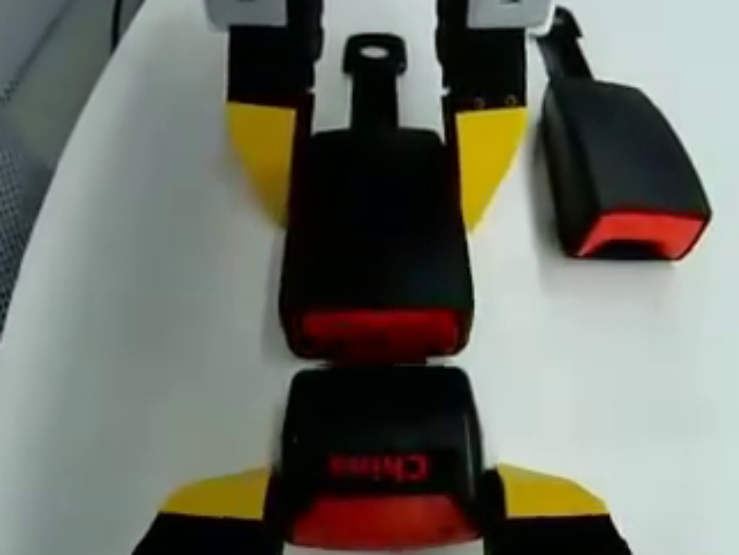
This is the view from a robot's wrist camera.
1. Depth order question: does the point at [334, 24] come after the point at [90, 374] going away from the camera?
yes
2. If I'm looking through this camera, how far away is the point at [595, 427] (inches)? Leave out the unit.
5.6
3. Who is nearer to the camera, the point at [422, 77] or the point at [643, 127]?
point at [643, 127]
4. From where the camera sits, does the point at [146, 482] lie nearer than the point at [555, 215]?
yes
5. Could you work out the distance between the point at [595, 427] and the point at [146, 482] (inches)? Leave out the unit.
5.7
6. Say how far the point at [555, 215] is from the point at [422, 77]. (in inches) Leave out the unit.
3.5
